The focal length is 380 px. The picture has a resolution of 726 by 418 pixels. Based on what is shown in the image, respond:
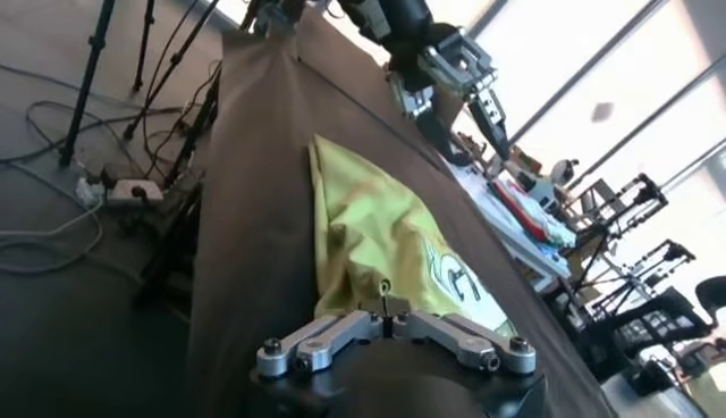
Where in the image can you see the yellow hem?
(386, 290)

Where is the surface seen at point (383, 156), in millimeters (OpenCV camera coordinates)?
(30, -95, 606)

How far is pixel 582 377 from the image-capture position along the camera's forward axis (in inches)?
19.70

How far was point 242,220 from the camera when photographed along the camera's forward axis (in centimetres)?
27.5

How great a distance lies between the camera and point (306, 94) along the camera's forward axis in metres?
0.547

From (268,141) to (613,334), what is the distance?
1949mm

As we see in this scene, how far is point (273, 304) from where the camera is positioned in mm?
228

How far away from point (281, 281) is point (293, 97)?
304 mm

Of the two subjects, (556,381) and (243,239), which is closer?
(243,239)

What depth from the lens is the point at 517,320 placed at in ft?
1.620

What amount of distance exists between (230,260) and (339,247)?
0.079 metres

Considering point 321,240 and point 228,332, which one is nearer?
point 228,332

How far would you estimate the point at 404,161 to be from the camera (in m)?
0.665

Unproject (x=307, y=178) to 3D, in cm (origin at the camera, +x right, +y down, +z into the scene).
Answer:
(-5.3, -3.4, 34.8)

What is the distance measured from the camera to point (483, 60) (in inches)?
15.87

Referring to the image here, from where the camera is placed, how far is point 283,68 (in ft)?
1.742

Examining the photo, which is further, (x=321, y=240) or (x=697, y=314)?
(x=697, y=314)
